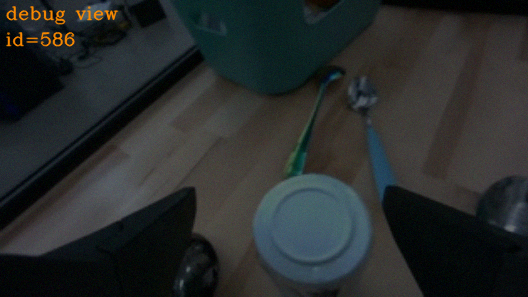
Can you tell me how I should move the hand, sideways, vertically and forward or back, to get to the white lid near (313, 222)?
0.8 cm right, 0.5 cm down, 1.1 cm back
